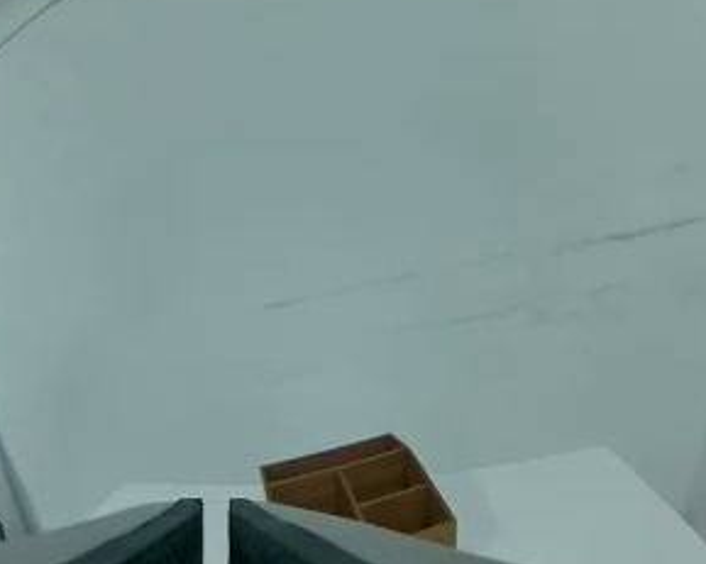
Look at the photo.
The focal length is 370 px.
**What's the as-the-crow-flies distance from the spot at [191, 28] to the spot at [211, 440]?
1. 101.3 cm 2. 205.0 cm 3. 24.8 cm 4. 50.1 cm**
1

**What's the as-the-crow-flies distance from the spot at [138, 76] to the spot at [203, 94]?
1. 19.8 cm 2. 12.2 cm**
1

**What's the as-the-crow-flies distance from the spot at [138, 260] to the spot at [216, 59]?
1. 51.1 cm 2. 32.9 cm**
1

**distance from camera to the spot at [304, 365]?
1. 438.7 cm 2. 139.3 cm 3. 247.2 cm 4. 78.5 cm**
4

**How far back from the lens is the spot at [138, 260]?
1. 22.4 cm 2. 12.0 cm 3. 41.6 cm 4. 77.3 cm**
4

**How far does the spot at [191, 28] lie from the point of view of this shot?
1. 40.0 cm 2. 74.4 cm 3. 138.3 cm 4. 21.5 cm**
2

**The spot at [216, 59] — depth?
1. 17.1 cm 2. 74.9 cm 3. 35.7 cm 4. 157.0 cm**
2

